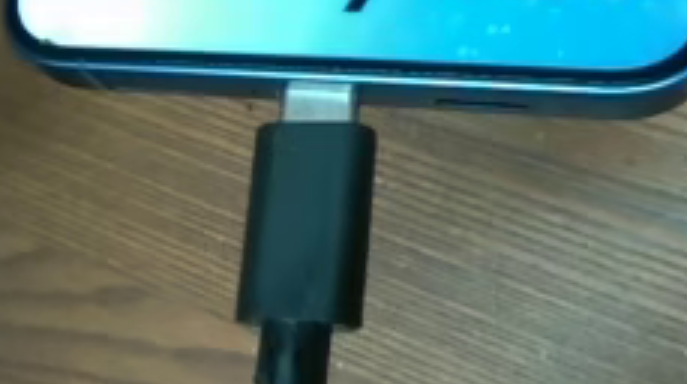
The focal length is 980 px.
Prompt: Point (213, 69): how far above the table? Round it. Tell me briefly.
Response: It's 9 inches up.

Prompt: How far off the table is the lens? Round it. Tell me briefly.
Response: It's 12 inches up.

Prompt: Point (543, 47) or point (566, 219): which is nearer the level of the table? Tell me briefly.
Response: Point (566, 219) is lower.

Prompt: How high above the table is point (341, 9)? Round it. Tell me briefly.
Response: Its height is 9 inches.

